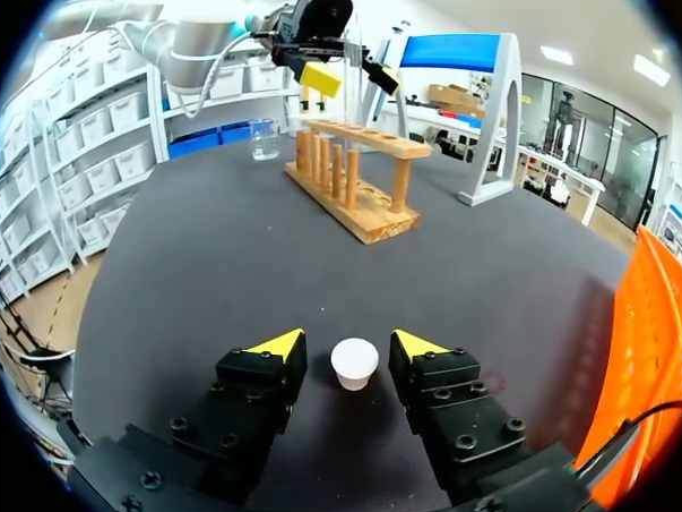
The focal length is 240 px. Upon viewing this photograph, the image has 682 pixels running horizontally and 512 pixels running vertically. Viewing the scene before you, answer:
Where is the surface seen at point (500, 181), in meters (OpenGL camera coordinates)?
(0.283, 0.130, -0.341)

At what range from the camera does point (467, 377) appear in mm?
71

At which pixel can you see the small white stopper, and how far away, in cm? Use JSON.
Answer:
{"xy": [354, 364], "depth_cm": 9.9}

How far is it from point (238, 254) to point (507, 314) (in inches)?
9.03

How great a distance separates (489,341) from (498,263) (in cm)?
9.5

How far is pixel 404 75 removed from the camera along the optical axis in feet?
7.894

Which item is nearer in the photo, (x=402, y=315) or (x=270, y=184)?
(x=402, y=315)

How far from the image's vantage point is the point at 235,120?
1.876 m

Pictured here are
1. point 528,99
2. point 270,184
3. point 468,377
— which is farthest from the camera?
point 528,99

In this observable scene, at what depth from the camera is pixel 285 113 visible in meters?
2.038

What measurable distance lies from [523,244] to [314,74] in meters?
0.284

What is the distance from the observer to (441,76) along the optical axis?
2646 millimetres

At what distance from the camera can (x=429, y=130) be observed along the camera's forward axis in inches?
114.63

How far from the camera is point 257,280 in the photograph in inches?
6.96

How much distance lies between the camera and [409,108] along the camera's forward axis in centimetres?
201.5

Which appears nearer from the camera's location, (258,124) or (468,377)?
(468,377)

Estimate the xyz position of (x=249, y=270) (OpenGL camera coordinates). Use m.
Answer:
(-0.075, -0.012, -0.186)

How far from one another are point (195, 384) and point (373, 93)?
1.757 feet
